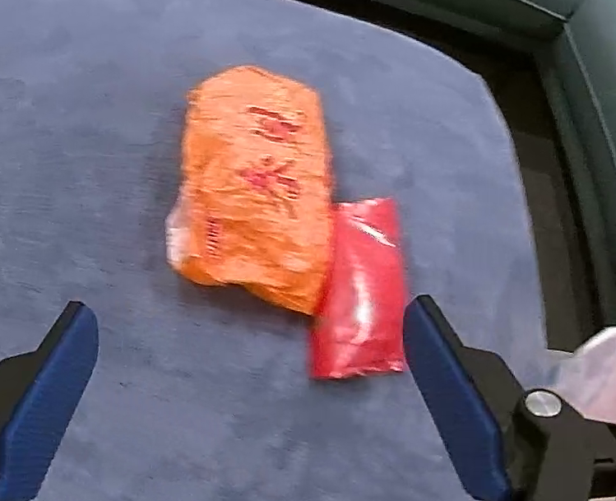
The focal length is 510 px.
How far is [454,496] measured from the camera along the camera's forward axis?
0.797ft

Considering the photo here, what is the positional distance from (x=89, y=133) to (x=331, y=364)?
0.18 metres

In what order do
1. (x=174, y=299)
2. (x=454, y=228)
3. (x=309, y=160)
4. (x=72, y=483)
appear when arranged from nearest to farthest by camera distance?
(x=72, y=483) < (x=174, y=299) < (x=309, y=160) < (x=454, y=228)

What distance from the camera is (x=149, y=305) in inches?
9.29

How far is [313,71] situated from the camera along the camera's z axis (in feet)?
1.11

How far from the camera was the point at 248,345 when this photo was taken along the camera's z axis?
0.24m

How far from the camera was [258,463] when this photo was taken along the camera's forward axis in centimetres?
22.2

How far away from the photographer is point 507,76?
113.7cm

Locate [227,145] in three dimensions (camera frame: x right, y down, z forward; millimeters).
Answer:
(-41, -53, 252)

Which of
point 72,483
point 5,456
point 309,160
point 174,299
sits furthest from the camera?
point 309,160

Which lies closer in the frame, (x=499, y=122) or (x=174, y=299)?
(x=174, y=299)

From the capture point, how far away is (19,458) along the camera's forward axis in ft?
0.22

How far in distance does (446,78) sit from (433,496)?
1.003 ft

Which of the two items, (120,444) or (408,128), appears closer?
(120,444)

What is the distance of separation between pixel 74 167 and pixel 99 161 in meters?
0.01

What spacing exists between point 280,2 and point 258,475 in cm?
33.0

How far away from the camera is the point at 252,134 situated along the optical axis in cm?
25.9

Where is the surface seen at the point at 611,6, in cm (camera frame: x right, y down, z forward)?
(58.9, -42.0, 74.7)

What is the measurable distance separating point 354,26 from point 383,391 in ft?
0.91

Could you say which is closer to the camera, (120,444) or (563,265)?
(120,444)

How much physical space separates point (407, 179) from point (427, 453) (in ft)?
0.56

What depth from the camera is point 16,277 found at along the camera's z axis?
217 millimetres

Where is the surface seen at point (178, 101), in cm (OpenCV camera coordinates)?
(-7.9, -9.0, 29.1)
